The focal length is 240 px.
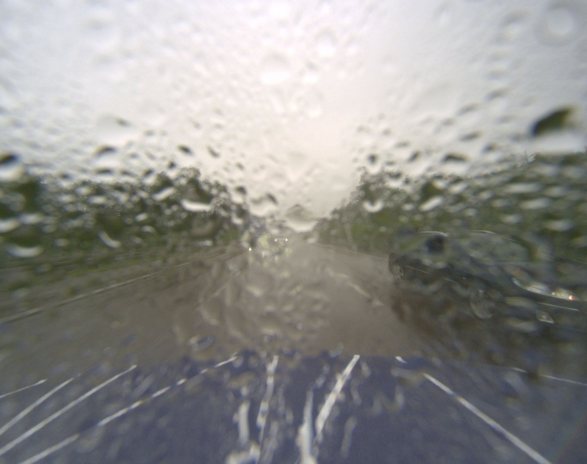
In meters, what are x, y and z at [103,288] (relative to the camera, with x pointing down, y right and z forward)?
(2.00, -6.76, 7.91)

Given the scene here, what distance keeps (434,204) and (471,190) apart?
5717 millimetres

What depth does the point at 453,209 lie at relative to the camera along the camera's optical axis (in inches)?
1671

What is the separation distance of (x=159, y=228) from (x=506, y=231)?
70.9 meters

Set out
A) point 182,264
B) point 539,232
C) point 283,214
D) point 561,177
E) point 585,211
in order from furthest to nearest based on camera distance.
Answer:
point 561,177, point 182,264, point 539,232, point 585,211, point 283,214

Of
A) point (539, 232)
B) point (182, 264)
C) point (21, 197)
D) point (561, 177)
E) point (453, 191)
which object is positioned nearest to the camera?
point (539, 232)

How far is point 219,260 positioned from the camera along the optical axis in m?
15.6

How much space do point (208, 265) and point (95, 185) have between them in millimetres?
78841

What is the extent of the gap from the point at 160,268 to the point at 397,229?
46.3 ft

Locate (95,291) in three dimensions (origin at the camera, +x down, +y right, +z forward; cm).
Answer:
(197, -657, 735)

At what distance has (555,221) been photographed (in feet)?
21.2

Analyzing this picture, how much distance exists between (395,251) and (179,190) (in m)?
66.6

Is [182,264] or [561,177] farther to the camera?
[561,177]

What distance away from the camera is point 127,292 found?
7.09 metres

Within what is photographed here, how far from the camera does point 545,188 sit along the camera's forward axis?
90.9 ft

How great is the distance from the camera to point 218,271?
11047 mm

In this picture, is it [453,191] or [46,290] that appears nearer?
[46,290]

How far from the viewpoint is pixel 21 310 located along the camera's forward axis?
5350 millimetres

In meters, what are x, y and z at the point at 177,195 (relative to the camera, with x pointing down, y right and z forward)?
(-9.28, -29.90, 59.05)

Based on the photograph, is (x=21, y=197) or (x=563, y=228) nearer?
(x=563, y=228)

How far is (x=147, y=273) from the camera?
36.5 feet

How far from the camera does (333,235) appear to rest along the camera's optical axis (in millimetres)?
31169

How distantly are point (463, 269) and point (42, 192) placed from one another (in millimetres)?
81993
